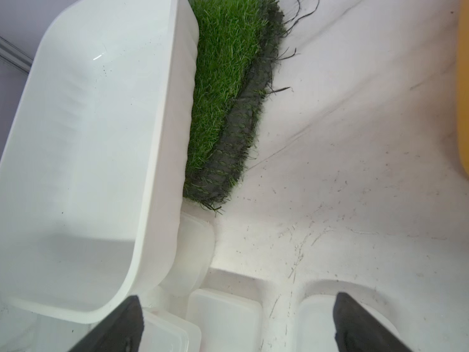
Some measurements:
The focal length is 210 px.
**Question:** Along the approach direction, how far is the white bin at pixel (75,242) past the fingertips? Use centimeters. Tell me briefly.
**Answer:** Approximately 15.7 cm.

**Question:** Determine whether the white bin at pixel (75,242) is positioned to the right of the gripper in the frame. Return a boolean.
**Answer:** False

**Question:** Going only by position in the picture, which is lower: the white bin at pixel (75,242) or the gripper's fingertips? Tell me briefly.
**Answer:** In the picture, the gripper's fingertips appear lower than the white bin at pixel (75,242).

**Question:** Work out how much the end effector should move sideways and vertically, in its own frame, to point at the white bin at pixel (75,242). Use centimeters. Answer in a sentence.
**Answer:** It's 21.5 cm left and 10.3 cm down in the gripper's frame.

